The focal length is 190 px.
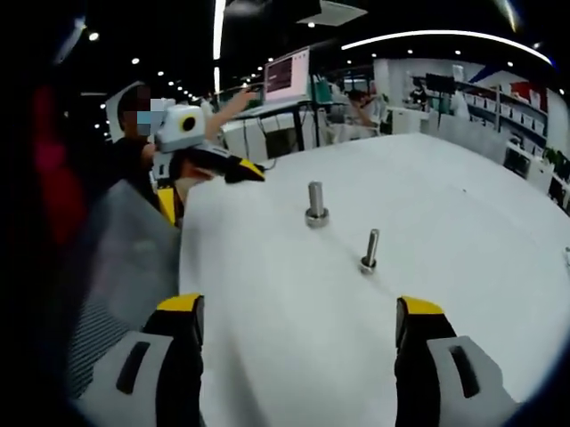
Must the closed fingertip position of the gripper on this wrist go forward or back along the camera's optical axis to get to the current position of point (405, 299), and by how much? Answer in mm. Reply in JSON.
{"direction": "back", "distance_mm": 35}

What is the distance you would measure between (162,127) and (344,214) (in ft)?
1.019

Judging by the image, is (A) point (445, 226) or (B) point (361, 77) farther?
(B) point (361, 77)

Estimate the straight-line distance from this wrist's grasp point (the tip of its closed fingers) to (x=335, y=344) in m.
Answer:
0.068

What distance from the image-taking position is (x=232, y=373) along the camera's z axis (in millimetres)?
125

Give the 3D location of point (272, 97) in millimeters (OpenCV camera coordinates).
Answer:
(-94, -589, 790)

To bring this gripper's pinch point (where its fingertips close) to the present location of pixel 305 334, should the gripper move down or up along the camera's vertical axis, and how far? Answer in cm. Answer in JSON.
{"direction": "down", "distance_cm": 5.2}

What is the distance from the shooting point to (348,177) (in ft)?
1.370

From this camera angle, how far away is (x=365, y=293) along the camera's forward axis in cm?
18.2

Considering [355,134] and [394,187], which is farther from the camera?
[355,134]

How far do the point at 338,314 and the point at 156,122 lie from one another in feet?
1.094

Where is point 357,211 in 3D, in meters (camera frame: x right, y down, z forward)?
(0.111, -0.010, 0.307)

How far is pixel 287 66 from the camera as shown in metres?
0.632

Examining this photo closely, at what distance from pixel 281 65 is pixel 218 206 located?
73.3 centimetres

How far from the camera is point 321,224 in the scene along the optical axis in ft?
0.937

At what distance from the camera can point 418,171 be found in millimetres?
414

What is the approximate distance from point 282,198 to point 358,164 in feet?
0.836

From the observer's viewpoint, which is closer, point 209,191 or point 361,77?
point 209,191

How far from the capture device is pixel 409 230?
0.247 m

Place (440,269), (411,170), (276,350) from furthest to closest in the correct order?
(411,170) > (440,269) > (276,350)

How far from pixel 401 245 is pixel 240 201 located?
319 mm

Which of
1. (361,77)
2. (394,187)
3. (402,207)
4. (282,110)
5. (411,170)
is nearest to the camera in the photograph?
(402,207)

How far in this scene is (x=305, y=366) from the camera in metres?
0.129

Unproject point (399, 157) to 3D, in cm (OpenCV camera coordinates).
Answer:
(33.5, -18.6, 50.1)

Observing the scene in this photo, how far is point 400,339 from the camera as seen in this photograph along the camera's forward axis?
7.0 centimetres

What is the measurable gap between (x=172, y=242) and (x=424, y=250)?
0.408m

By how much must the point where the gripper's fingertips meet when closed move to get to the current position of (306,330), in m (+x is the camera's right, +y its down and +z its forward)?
(0.010, 0.048, 0.034)
